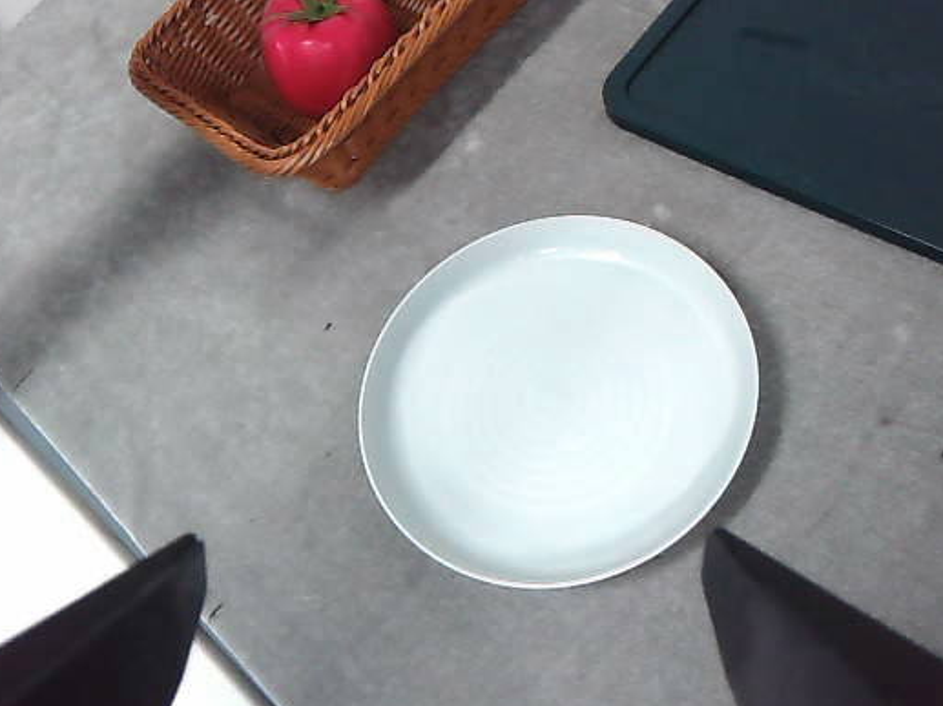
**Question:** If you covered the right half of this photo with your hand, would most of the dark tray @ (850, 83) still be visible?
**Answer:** No

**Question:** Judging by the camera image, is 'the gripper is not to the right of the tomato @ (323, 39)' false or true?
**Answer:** False

